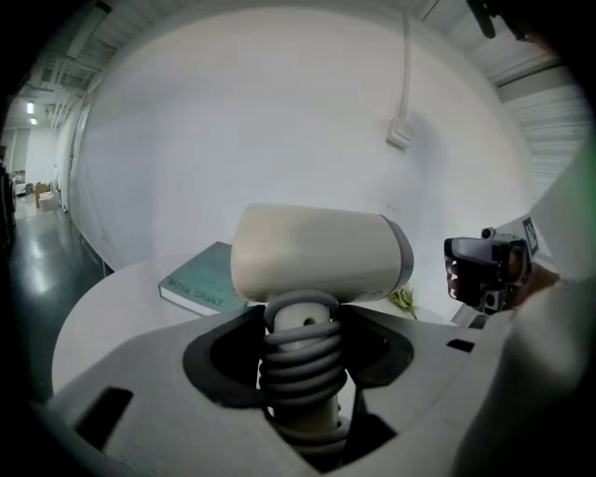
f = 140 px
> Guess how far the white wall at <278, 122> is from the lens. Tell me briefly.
The white wall at <278, 122> lies at roughly 15.8in from the camera.
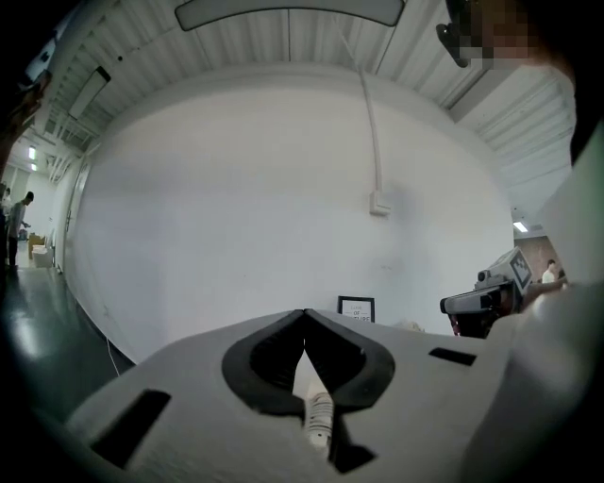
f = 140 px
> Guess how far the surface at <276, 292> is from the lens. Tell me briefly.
The surface at <276, 292> lies at roughly 21.0in from the camera.
